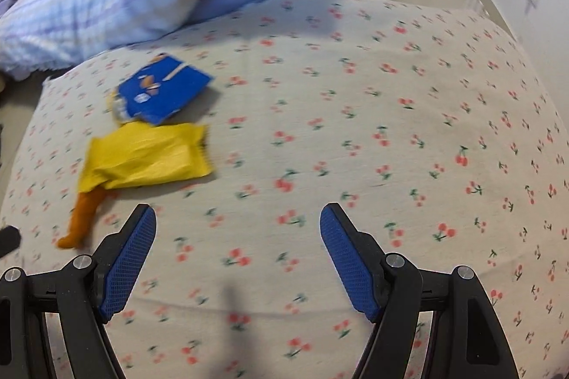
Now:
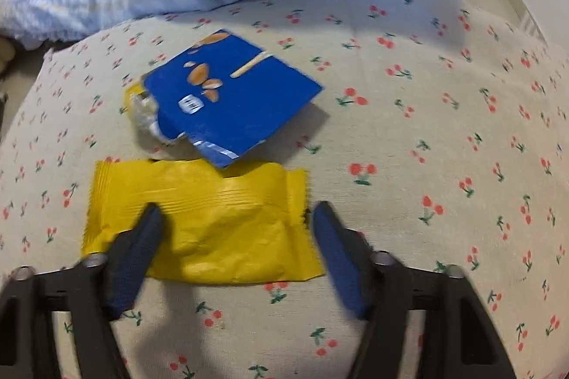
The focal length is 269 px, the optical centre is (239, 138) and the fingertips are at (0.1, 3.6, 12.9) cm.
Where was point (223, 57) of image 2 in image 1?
[161, 69]
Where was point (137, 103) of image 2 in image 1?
[114, 102]
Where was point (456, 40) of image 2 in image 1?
[327, 28]
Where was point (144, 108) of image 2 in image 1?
[118, 104]
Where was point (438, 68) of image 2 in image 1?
[305, 52]
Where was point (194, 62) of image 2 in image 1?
[144, 75]
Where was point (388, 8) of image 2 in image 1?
[274, 16]
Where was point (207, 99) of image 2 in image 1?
[150, 94]
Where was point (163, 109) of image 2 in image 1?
[129, 103]
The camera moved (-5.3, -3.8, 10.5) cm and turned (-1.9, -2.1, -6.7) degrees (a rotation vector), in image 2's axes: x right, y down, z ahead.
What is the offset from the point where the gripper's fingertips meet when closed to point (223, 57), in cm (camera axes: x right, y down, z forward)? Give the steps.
In image 1: (161, 69)
Lens distortion: too large to triangulate
Depth by eye ≈ 16.0 cm
Right of the camera ≈ -1.0 cm
Down from the camera ≈ -5.0 cm
From the fingertips = (right, down, depth) - fingertips = (-1.0, -5.0, 16.0) - (0.1, 3.6, 12.9) = (-1.1, -8.6, 3.1) cm
Would closing now pinch that exact spot? no
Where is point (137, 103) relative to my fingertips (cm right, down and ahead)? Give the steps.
In image 1: (114, 102)
Lens distortion: too large to triangulate
Depth by eye ≈ 14.7 cm
Right of the camera ≈ -5.9 cm
Down from the camera ≈ -2.0 cm
From the fingertips = (right, down, depth) - fingertips = (-5.9, -2.0, 14.7) - (0.1, 3.6, 12.9) = (-6.0, -5.6, 1.8) cm
Would closing now pinch that exact spot? no
